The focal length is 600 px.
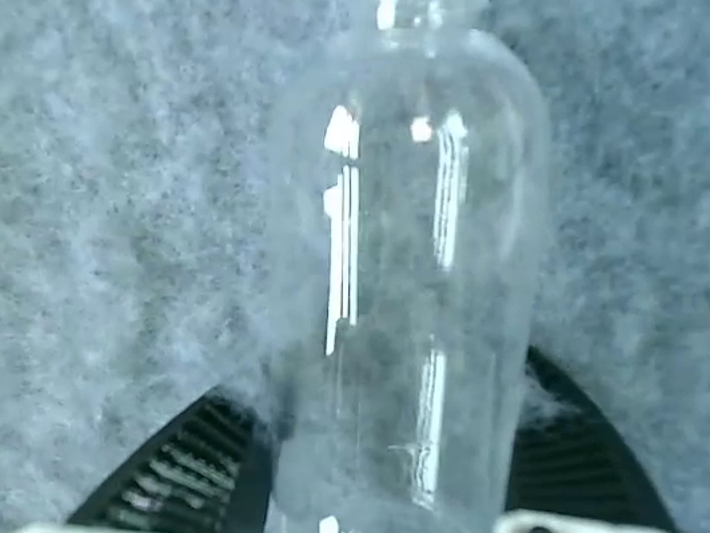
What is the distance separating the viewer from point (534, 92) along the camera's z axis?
9.9 cm

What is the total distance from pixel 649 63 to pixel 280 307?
7.5 cm

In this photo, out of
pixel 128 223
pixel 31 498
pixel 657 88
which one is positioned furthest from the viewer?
pixel 31 498

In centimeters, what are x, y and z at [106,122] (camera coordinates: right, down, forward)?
(-4.8, -2.8, 11.4)

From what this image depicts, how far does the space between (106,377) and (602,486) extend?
0.10m

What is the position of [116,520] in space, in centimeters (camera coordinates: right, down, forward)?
(-3.3, 3.5, 8.1)

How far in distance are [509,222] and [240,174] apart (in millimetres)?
50

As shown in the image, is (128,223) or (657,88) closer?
(657,88)

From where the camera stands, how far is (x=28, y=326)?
13.0 cm

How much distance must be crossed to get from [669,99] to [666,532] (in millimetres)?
64

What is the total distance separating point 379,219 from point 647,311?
0.05 meters

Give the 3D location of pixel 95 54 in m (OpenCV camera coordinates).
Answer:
(-0.048, -0.039, 0.110)

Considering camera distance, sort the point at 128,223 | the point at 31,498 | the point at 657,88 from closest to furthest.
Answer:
the point at 657,88, the point at 128,223, the point at 31,498

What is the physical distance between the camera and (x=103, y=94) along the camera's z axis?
11.2 centimetres

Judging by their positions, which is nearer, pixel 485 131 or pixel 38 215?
pixel 485 131

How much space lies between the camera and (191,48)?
10.8 cm

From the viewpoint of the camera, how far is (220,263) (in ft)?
0.39

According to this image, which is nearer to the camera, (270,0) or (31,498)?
(270,0)

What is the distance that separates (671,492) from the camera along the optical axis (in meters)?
0.12

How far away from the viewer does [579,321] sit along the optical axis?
11.1 cm

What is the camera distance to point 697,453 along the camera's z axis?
115 mm

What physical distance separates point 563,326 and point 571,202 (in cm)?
2.3

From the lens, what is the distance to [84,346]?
0.13m
